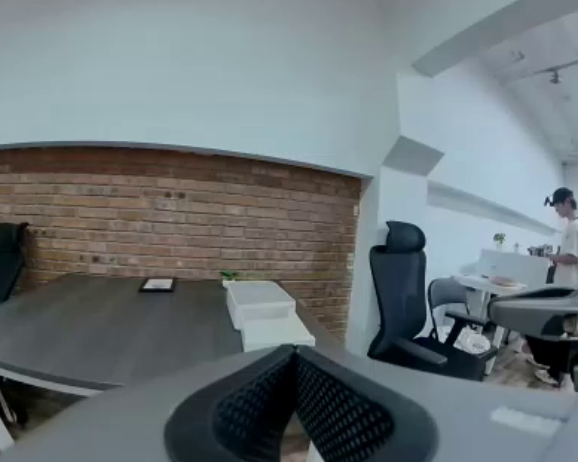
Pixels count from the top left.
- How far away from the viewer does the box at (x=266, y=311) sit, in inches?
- 27 in
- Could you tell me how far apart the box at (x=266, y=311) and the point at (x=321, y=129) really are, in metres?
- 0.96 m
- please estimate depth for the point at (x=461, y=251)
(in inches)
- 71 in
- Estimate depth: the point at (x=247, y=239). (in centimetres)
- 121 cm
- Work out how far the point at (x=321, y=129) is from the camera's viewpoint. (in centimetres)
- 115 cm
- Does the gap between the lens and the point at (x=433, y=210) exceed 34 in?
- Yes
